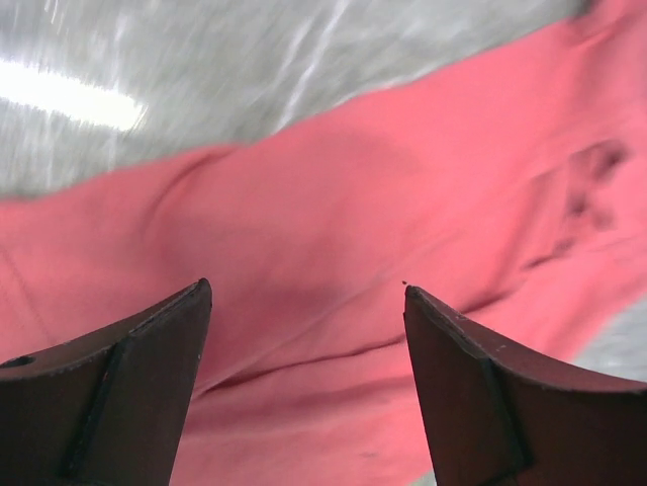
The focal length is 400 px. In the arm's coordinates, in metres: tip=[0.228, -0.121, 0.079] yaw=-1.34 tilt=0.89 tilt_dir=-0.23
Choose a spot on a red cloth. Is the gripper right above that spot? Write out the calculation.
Red cloth: pixel (483, 182)
Going straight down, the gripper lands at: (250, 267)
Offset right in the image ~ 0.165 m
Offset up in the image ~ 0.050 m
Image right, in the arm's axes = (cos(yaw), sin(yaw)) = (cos(-1.34), sin(-1.34)) = (0.229, -0.973)
Image up, in the arm's axes = (-sin(yaw), cos(yaw)) = (0.973, 0.229)
Move = offset right * image right + offset up * image up = 0.165 * (0.229, -0.973) + 0.050 * (0.973, 0.229) = (0.086, -0.149) m
New position = tip + move = (0.228, -0.121) + (0.086, -0.149) = (0.314, -0.270) m
Length of the move = sqrt(0.086**2 + (-0.149)**2) = 0.172 m
Lined up (within 0.02 m)? 0.172 >= 0.02, so no
